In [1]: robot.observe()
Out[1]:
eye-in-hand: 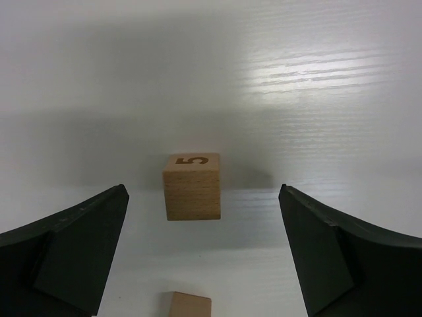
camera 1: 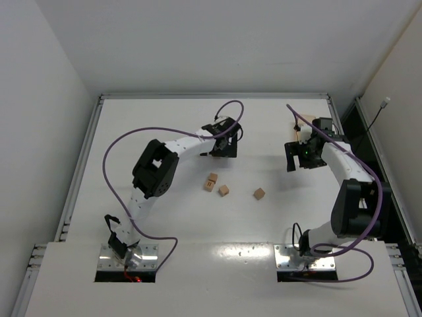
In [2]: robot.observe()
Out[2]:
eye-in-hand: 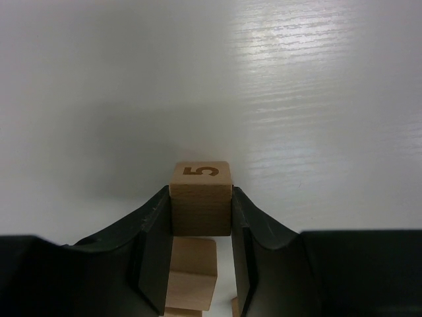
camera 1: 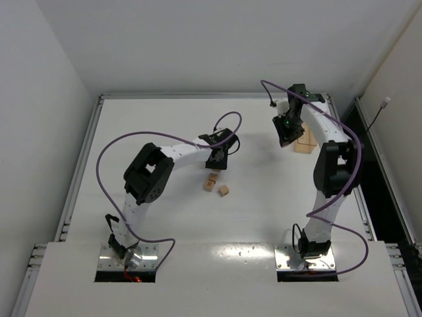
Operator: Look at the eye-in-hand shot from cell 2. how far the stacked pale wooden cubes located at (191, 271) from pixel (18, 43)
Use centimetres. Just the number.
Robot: 14.4
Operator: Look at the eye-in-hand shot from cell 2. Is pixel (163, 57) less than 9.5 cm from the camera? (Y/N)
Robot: N
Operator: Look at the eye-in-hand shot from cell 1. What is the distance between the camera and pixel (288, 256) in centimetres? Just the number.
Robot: 18.1
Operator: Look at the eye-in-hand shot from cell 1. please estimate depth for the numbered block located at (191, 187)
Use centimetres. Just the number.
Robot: 13.6
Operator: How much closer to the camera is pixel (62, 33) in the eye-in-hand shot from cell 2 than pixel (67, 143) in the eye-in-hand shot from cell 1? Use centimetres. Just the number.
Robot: 4.0
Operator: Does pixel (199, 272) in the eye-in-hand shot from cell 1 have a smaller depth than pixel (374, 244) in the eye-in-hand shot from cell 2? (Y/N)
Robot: N
